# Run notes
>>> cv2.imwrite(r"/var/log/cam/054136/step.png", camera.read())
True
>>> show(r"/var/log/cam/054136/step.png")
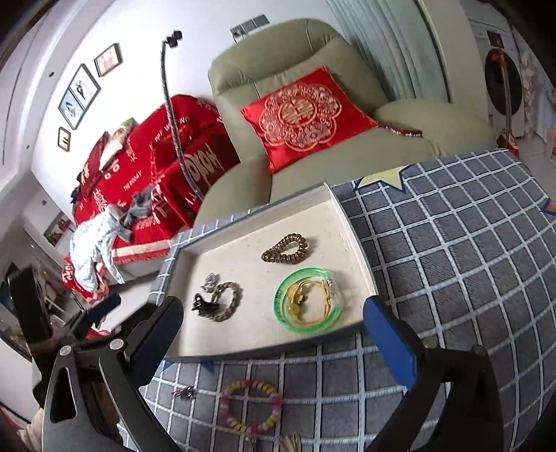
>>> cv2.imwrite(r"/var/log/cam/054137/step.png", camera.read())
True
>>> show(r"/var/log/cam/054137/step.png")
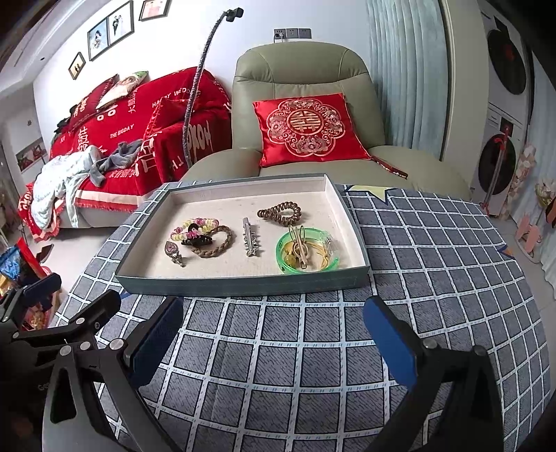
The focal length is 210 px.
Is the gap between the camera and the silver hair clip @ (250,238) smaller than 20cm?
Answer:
No
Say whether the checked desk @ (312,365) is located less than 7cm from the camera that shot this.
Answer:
No
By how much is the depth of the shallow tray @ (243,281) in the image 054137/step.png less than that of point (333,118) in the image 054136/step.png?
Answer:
42.5cm
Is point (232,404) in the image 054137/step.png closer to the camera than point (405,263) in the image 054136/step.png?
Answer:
Yes
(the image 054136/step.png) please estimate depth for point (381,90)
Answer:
71.7cm
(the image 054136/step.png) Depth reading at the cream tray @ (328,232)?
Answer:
27.7cm
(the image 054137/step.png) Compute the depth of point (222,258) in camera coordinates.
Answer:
25.9cm
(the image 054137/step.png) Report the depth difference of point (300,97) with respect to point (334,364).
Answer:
64.3cm
